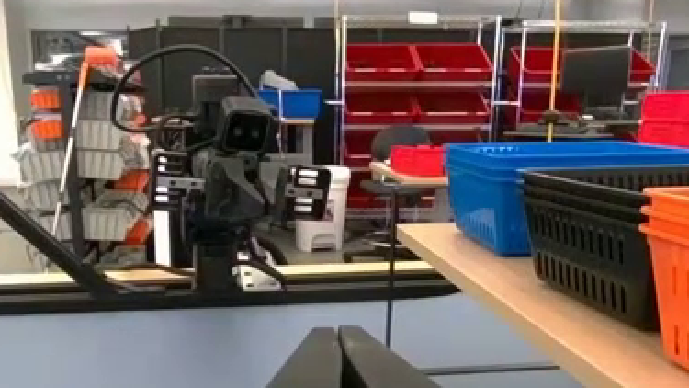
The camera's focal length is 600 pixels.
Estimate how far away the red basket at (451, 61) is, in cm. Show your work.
True size: about 47.0 cm
Opposite edges: (419, 62), (489, 62)
Apparent size = 489 - 419 = 70 px
Distance = focal length * true size / apparent size = 600 * 47.0 / 70 = 402.9 cm
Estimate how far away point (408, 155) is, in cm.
292.9
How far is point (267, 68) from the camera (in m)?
4.102
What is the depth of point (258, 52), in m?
4.084
